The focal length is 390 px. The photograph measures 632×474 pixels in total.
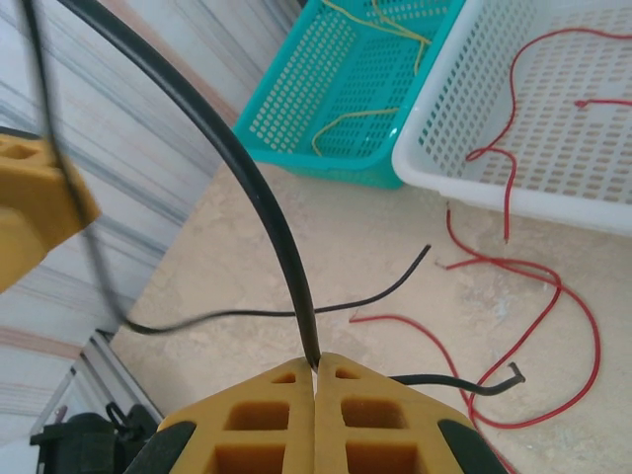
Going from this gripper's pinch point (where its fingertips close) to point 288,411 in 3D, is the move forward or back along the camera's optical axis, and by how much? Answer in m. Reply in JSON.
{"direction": "back", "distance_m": 0.024}

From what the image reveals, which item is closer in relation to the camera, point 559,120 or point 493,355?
point 493,355

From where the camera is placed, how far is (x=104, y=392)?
0.61 metres

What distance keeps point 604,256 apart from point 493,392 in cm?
15.0

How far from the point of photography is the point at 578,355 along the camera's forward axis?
0.31m

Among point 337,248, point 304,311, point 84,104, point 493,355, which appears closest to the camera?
point 304,311

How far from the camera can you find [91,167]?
632 millimetres

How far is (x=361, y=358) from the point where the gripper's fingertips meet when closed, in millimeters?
330

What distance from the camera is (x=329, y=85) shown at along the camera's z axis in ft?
2.04

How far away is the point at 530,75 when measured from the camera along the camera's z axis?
43.7cm

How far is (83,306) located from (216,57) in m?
0.51

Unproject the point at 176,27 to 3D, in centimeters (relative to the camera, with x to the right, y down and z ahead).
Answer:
(-23.7, -35.9, 66.7)

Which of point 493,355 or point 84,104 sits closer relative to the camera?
point 493,355

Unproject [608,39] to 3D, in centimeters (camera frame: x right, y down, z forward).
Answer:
(31.0, -20.5, 40.5)

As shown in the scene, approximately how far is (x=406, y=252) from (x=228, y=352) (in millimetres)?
264

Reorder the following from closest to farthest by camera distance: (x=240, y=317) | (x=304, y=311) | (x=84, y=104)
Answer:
(x=304, y=311) < (x=240, y=317) < (x=84, y=104)

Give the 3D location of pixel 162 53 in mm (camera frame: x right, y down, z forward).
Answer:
(-260, -311, 664)

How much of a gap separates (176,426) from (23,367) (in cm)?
76.3

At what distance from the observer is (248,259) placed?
567 millimetres

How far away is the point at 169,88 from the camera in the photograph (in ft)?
0.23

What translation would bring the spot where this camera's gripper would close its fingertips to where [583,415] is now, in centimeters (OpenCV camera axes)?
(20.2, 10.2, 19.7)

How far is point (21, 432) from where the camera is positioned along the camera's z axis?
2.186 ft

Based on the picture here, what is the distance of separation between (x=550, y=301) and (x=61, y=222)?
36.1cm

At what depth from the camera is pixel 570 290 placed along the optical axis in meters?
0.33

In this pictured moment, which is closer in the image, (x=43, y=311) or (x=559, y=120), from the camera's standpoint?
(x=559, y=120)

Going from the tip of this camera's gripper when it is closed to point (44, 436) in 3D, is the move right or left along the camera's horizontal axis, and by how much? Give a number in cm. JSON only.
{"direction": "left", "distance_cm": 26.5}

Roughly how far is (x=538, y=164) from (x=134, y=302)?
70.4 cm
